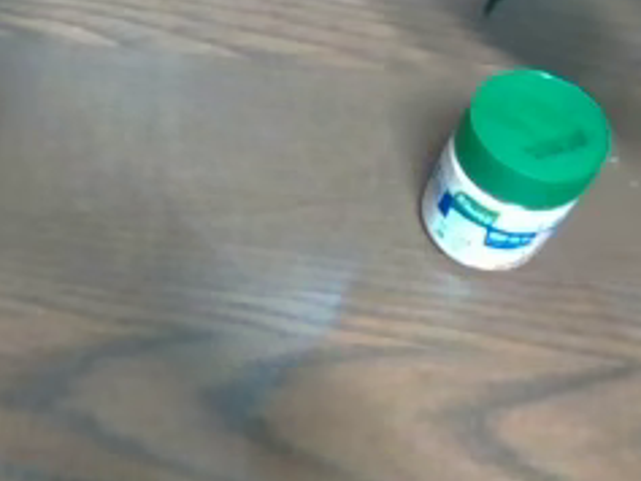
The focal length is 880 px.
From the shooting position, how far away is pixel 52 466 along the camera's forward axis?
372 millimetres

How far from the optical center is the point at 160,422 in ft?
1.286

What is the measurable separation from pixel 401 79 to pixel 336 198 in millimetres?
98

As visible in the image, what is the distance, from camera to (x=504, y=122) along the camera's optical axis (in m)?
0.391

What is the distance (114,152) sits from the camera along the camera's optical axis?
0.462 m

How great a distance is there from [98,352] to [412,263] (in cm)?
16.7

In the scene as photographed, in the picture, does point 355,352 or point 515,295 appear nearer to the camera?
point 355,352

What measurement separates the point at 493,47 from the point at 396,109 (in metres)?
0.086

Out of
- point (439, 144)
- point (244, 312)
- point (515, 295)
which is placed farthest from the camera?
point (439, 144)

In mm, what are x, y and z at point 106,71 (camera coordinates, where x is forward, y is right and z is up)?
(490, -122, 96)

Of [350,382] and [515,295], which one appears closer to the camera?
[350,382]

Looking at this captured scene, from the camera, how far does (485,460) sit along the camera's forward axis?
1.364ft

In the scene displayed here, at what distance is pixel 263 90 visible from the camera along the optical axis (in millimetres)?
504

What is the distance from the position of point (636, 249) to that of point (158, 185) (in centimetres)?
26.0

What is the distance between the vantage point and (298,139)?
1.612 feet

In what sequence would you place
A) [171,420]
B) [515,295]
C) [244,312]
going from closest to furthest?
[171,420] < [244,312] < [515,295]

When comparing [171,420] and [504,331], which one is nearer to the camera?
[171,420]

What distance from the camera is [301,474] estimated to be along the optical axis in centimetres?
39.4

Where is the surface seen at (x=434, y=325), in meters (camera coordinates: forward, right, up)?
(0.447, 0.055, -0.042)

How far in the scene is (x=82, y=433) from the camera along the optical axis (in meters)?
0.382

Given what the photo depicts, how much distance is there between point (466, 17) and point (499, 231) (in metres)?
0.198

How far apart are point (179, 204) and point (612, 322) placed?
230 mm

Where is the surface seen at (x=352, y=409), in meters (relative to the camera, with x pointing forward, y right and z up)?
(0.415, 0.014, -0.079)
